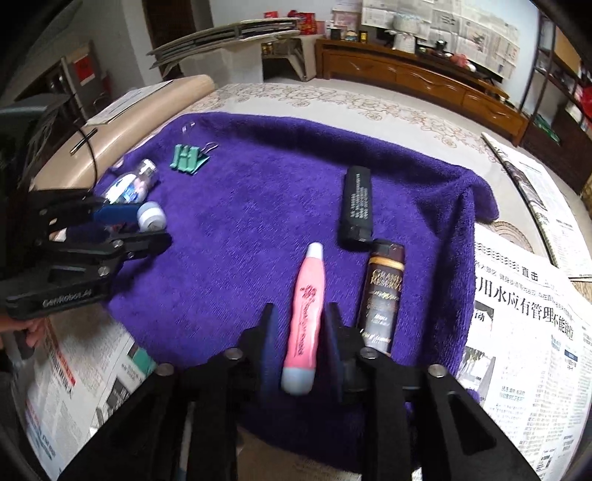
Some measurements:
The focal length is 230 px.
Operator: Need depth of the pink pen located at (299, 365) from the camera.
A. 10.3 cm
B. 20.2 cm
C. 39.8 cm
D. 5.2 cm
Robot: A.
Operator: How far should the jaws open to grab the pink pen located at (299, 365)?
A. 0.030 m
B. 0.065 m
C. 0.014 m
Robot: C.
